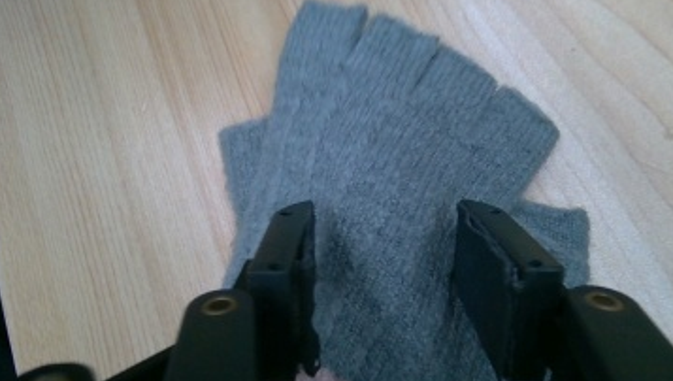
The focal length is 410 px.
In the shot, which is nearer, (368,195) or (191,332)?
(191,332)

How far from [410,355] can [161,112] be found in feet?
0.405

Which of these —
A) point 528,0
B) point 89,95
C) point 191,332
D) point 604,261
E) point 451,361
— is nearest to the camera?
point 191,332

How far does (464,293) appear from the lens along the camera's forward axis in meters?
0.090

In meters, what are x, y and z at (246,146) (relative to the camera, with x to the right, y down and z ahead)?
(-0.031, -0.015, 0.141)

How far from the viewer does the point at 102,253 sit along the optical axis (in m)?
0.149

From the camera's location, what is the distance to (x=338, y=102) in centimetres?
11.7

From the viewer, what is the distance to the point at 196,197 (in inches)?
5.79

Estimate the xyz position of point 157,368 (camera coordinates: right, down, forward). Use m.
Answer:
(-0.027, 0.027, 0.062)

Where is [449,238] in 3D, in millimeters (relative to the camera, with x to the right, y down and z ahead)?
(29, 12, 102)

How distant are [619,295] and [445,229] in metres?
0.044

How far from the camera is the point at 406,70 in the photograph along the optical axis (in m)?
0.118

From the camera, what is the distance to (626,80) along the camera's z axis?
13.1cm

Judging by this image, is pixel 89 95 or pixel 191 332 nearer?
pixel 191 332

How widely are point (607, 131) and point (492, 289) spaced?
88 mm

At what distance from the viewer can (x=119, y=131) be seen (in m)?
0.157

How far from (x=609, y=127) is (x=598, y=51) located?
0.086ft

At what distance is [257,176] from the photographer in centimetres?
12.7

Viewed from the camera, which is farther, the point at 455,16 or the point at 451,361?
the point at 455,16

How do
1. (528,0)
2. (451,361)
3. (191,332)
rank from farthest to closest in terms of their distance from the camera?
(528,0) > (451,361) > (191,332)

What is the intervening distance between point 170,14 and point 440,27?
104 mm

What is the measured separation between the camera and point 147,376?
61 millimetres
